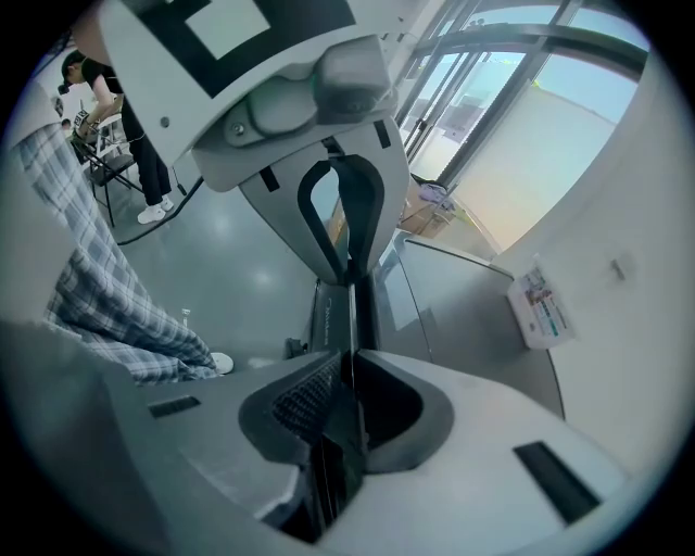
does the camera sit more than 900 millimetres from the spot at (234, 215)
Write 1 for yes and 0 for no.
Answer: 1
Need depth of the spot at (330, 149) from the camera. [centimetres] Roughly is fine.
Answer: 9
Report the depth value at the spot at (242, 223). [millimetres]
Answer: 1133
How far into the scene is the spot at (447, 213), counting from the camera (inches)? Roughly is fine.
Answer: 40
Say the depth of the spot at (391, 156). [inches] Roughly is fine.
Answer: 3
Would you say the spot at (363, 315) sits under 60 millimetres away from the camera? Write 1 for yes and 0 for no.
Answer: 0
